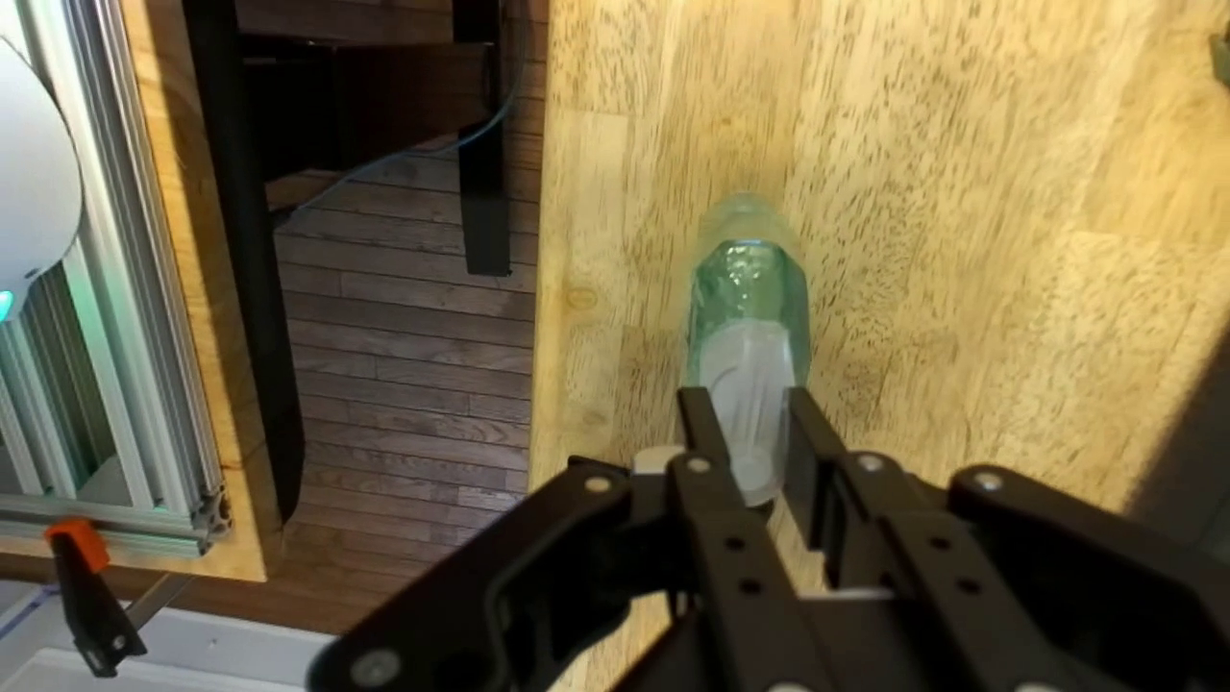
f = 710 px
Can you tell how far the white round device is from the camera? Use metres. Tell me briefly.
0.361 metres.
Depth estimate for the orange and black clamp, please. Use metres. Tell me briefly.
0.444 metres from the camera.
